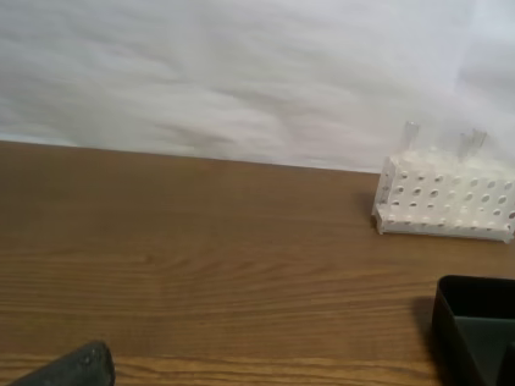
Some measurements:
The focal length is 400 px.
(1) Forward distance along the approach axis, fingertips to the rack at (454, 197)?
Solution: The rack at (454, 197) is 374 mm ahead.
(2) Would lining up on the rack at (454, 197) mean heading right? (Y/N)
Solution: Y
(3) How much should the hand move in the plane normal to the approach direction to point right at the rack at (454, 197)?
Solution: It's 172 mm right and 111 mm down.
